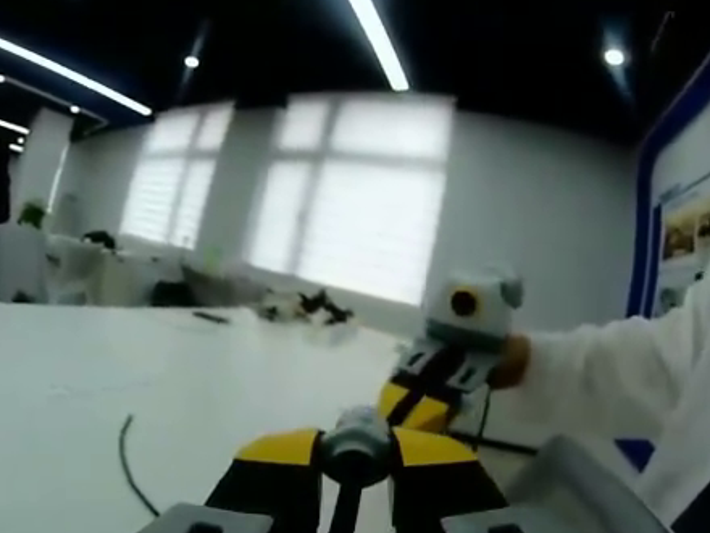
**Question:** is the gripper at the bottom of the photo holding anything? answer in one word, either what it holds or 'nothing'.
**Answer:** nothing

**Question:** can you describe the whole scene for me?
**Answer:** it's a slightly blurry view across a white table in a room with a dark ceiling and big bright windows. a black and yellow gripper is at the bottom, and on the right someone in a white sleeve has a hand on another grey, black and yellow device. there's assorted clutter towards the back and part of a blue-edged poster board on the right.

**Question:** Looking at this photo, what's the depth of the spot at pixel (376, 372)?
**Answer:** That's 3.9 ft.

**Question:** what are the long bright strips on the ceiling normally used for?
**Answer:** they're used to light up the room.

